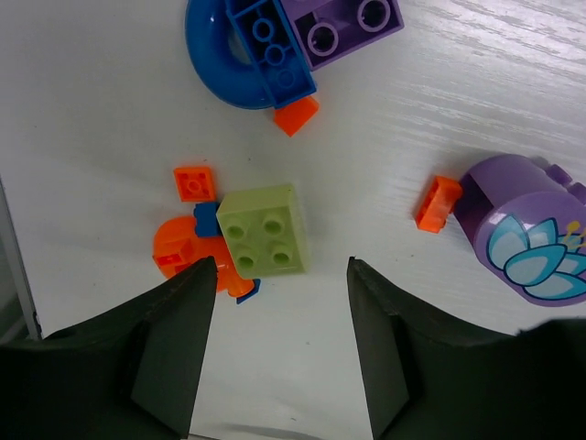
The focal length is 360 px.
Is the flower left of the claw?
no

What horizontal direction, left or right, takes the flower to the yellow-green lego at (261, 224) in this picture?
left

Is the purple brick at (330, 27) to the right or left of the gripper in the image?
right

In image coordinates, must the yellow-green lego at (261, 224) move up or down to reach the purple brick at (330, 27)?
up

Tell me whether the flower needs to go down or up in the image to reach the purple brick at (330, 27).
up

